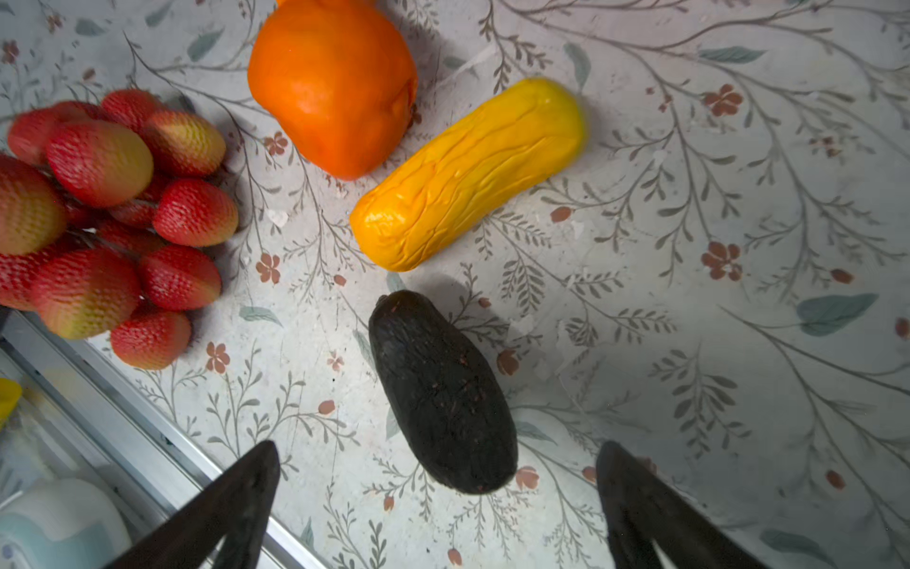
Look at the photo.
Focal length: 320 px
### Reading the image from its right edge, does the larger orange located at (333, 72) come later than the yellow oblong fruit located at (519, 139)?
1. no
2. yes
2. yes

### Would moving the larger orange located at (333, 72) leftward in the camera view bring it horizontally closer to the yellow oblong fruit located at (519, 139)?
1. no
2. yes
1. no

